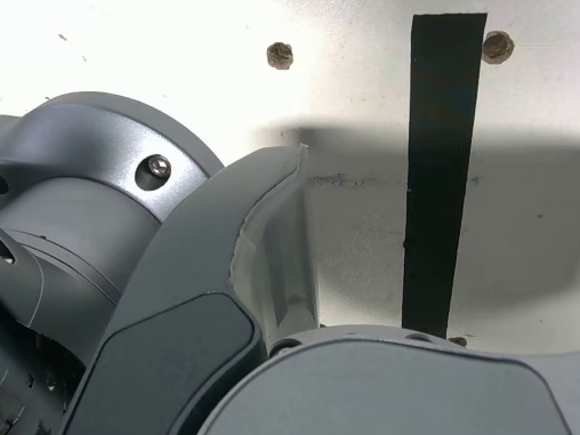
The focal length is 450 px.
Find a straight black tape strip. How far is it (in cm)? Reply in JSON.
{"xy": [446, 41], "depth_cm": 12.8}
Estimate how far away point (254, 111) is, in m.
0.155
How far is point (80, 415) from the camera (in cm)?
6.1
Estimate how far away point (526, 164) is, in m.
0.146
